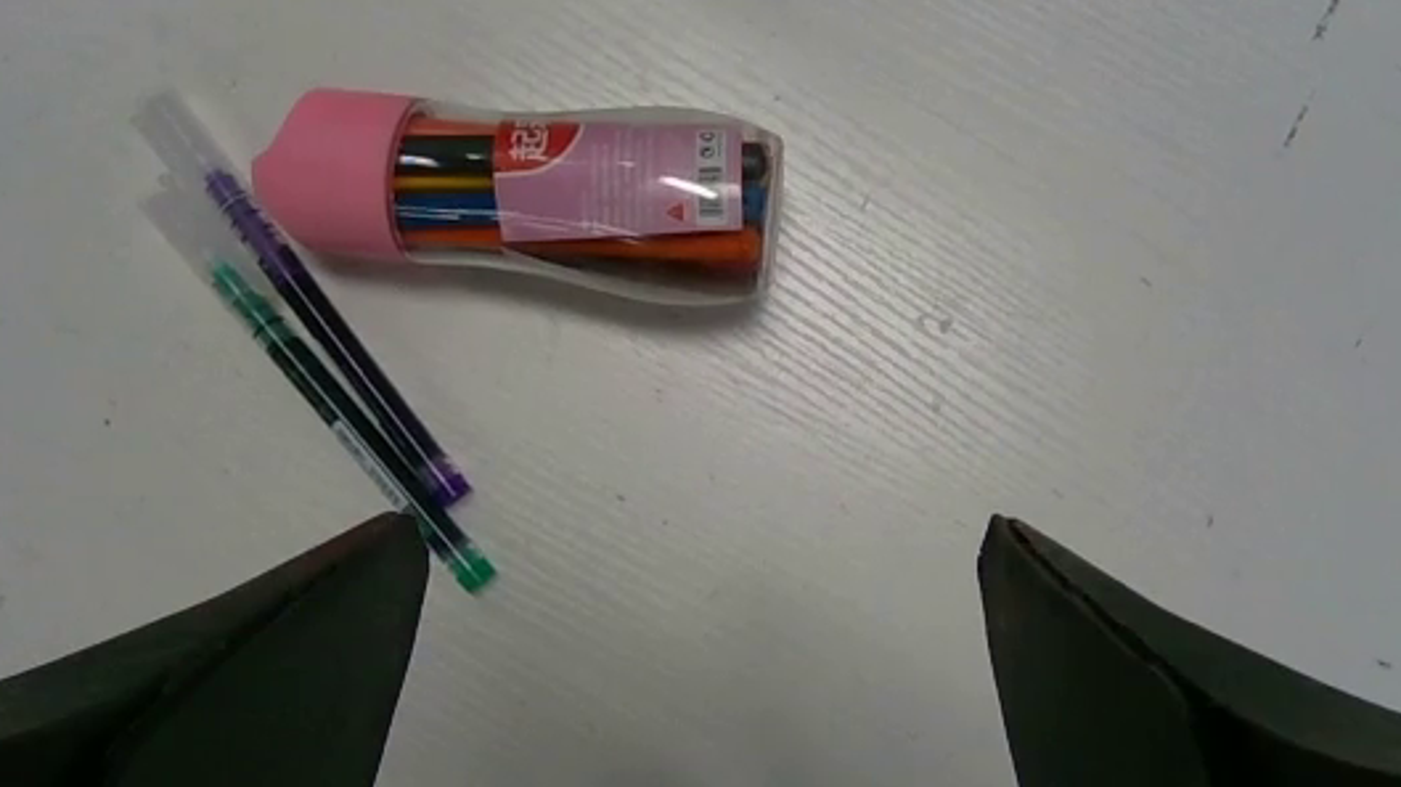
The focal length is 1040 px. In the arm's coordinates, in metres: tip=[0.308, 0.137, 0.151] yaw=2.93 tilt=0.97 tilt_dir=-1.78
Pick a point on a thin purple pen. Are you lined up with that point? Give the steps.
Thin purple pen: at (181, 144)
Going straight down, the gripper lands at: (725, 528)
Error right in the image ≈ -0.155 m
Error up in the image ≈ 0.107 m
Image right, in the arm's axes = (cos(yaw), sin(yaw)) = (cos(2.93), sin(2.93)) = (-0.978, 0.210)
Image up, in the arm's axes = (-sin(yaw), cos(yaw)) = (-0.210, -0.978)
Move = error right × image right + error up × image up = -0.155 × (-0.978, 0.210) + 0.107 × (-0.210, -0.978) = (0.129, -0.137) m
Goal = tip + move = (0.308, 0.137) + (0.129, -0.137) = (0.437, 0.000) m
Length of the move = √(0.129² + (-0.137)²) = 0.188 m
Lined up (within 0.02 m)? 0.188 ≥ 0.02, so no
